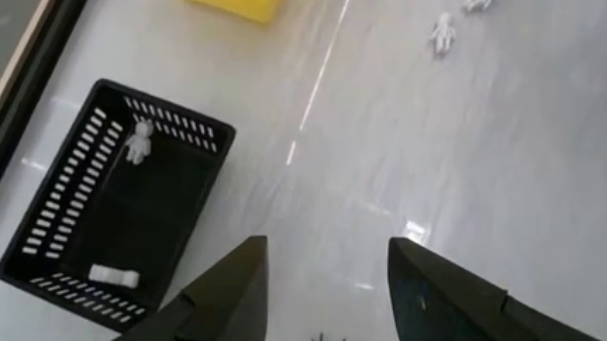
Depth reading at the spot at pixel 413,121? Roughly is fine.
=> 382 millimetres
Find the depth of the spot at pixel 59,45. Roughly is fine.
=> 396 millimetres
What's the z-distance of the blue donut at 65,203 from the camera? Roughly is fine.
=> I can't find the blue donut in this picture.
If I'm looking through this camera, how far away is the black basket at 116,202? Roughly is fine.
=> 358 millimetres
